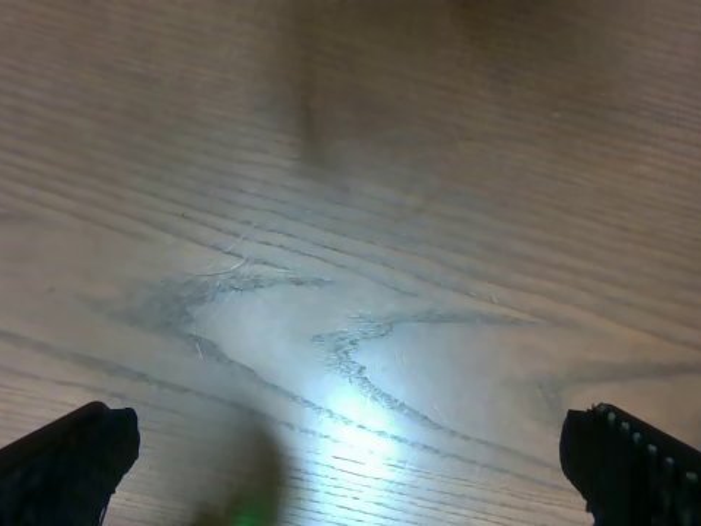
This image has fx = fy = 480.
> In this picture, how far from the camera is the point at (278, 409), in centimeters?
25.4 cm
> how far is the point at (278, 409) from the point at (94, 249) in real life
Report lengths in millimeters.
124 mm
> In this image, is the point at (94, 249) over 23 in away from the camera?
no
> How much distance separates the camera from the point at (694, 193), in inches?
8.7 in
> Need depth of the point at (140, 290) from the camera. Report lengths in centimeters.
23.8 cm
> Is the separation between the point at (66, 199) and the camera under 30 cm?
yes
